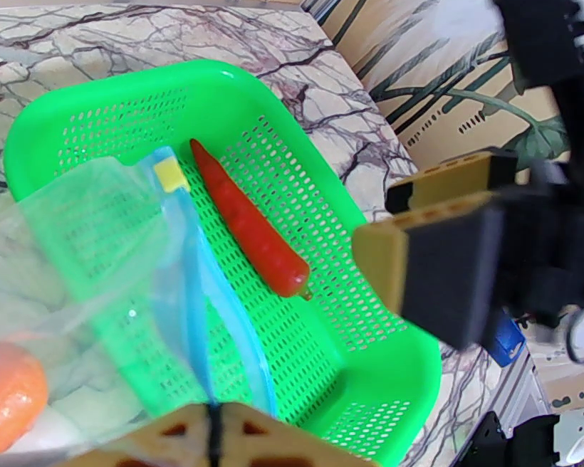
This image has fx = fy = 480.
Input: Looking at this photo, is the point at (80,122) farther from the camera than the point at (422,315)? (Y/N)
Output: Y.
Input: Give an estimate of the distance between the point at (340,186) and the point at (96,154). Use a full sentence.
Output: The point at (340,186) and the point at (96,154) sit about 0.214 m from each other.
Input: What depth does the camera see the point at (340,186) at? Use a full sentence.
Output: Seen from the camera, the point at (340,186) lies at a depth of 0.429 m.
Input: Out of the point at (67,58) and the point at (96,154), which one is the farther away? Use a full sentence.
Output: Of the point at (67,58) and the point at (96,154), the one with the larger depth is the point at (67,58).
Input: What distance separates the point at (183,124) from the camera? Use a full sentence.
Output: Measured from the camera, the point at (183,124) is 0.437 m away.
Input: Compute the depth of the point at (406,375) in camera coordinates. Use a full sentence.
Output: The point at (406,375) has a depth from the camera of 0.421 m.
